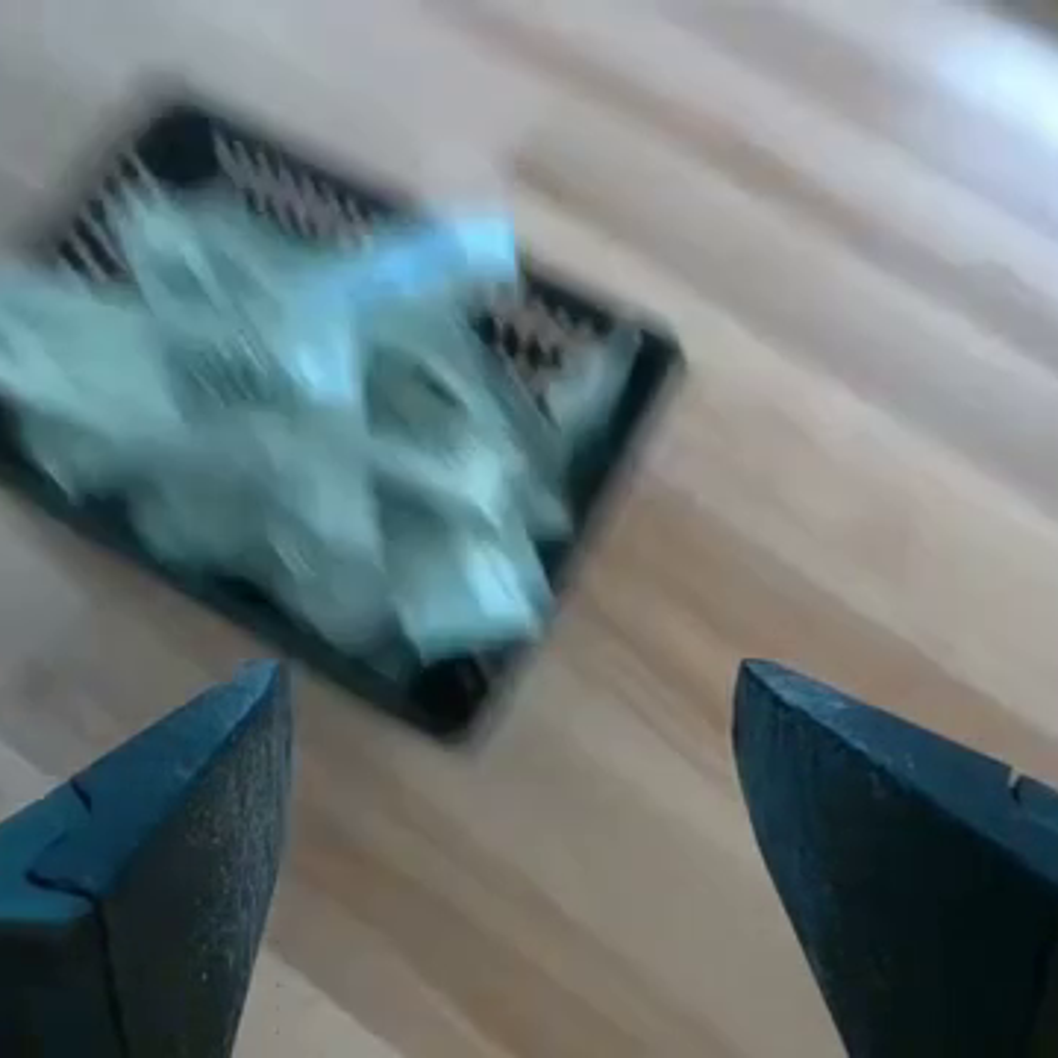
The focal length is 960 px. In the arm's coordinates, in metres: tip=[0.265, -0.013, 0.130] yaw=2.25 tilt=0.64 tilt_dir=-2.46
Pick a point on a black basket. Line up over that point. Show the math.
Black basket: at (195, 151)
Going straight down, the gripper lands at: (481, 756)
Error right in the image: about -0.077 m
Error up in the image: about 0.156 m
Image right, in the arm's axes = (cos(yaw), sin(yaw)) = (cos(2.25), sin(2.25)) = (-0.628, 0.778)
Image up, in the arm's axes = (-sin(yaw), cos(yaw)) = (-0.778, -0.628)
Move = error right * image right + error up * image up = -0.077 * (-0.628, 0.778) + 0.156 * (-0.778, -0.628) = (-0.073, -0.158) m
Goal = tip + move = (0.265, -0.013) + (-0.073, -0.158) = (0.192, -0.171) m
Length of the move = sqrt((-0.073)^2 + (-0.158)^2) = 0.174 m
Lined up to begin with (within 0.02 m)? 0.174 >= 0.02, so no
